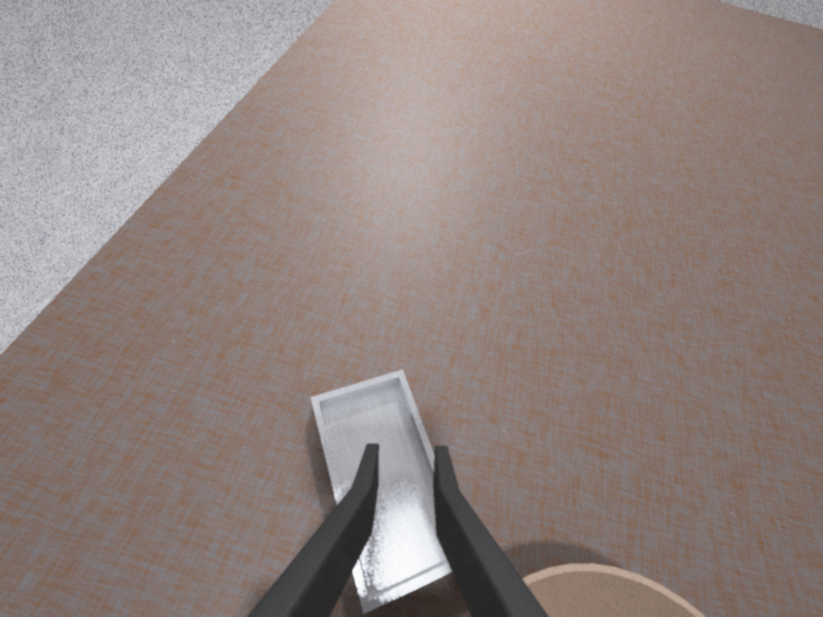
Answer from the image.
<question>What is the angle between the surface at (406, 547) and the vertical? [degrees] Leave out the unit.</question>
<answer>90</answer>
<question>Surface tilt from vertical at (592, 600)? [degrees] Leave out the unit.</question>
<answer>35</answer>
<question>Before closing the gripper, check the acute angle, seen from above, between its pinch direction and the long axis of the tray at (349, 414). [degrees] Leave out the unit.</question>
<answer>68</answer>
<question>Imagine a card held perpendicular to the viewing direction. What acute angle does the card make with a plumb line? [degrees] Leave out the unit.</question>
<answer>59</answer>
